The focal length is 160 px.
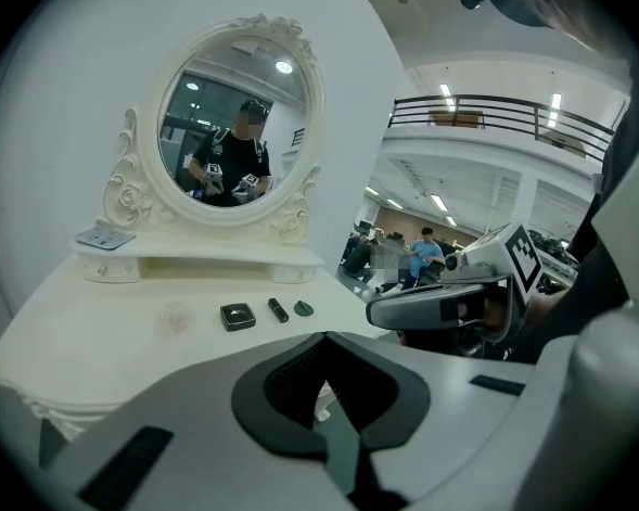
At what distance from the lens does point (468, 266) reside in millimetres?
138

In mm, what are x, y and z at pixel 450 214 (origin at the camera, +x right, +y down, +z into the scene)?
(3585, -1135, 3704)

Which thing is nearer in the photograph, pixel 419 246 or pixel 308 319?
pixel 308 319

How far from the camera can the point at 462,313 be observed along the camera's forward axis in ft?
0.345

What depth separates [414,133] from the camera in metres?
1.960

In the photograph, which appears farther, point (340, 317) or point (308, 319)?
point (340, 317)

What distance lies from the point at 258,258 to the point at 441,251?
2.961 m

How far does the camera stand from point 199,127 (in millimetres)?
329

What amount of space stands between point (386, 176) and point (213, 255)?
4.194 meters

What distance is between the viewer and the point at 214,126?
351 millimetres

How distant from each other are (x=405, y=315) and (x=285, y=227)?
0.521 metres

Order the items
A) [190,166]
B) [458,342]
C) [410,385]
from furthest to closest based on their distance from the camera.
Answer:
[190,166] > [458,342] > [410,385]

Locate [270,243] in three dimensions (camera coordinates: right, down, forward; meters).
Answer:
(-0.177, -0.044, 0.580)

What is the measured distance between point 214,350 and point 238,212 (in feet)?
1.262

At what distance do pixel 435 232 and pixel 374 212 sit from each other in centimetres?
200.7

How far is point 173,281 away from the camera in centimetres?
34.4

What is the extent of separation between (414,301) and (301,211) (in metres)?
0.541

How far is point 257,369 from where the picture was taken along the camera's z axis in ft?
0.206

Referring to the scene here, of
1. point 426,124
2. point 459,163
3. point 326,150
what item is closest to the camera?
point 326,150

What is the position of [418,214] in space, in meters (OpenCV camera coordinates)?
(2.681, -1.126, 3.989)

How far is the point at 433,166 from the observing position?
234.9 centimetres

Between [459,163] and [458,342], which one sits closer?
[458,342]

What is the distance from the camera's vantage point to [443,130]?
1.654 metres
